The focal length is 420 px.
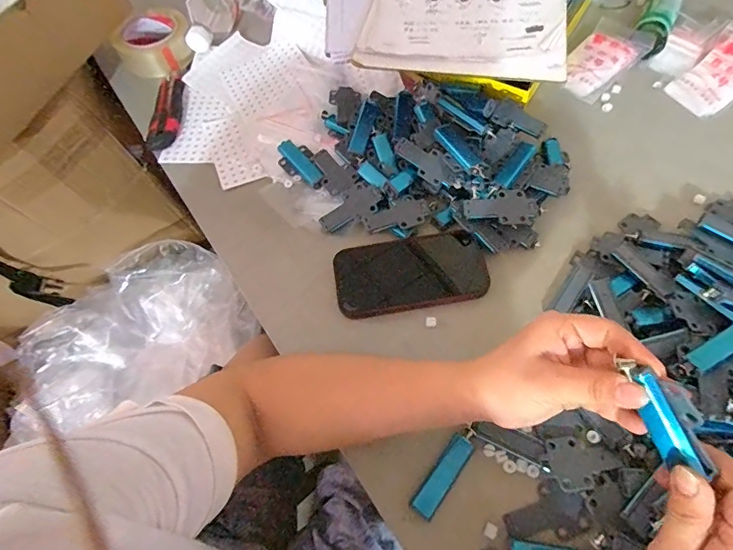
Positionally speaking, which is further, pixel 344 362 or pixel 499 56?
pixel 499 56

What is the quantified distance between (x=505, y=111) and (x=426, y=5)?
0.156m

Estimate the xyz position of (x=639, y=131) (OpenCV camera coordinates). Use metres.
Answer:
(0.358, -0.188, 0.536)

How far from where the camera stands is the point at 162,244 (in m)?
0.824

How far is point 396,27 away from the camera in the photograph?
47.9 cm

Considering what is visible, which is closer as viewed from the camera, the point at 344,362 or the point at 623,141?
the point at 344,362

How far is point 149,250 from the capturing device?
826 millimetres

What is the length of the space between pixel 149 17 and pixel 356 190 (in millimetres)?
481

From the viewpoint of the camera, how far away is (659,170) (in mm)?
508

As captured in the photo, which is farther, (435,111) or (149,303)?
(149,303)

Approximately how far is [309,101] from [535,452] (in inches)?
19.84

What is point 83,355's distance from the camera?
0.792m

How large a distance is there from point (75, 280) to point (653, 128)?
0.966m

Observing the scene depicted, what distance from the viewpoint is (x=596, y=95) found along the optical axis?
22.34 inches

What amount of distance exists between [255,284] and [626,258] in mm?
406

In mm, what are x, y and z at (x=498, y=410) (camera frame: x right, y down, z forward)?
(93, 95, 295)

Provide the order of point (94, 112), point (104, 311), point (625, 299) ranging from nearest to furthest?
point (625, 299) → point (94, 112) → point (104, 311)

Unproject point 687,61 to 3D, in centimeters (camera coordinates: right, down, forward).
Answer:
(45.9, -30.5, 57.9)

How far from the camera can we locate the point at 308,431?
1.173 ft

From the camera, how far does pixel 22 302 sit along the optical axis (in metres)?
0.776

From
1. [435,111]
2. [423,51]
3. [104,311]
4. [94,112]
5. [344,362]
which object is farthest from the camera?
[104,311]

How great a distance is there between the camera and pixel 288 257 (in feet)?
1.624

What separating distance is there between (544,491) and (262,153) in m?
0.497
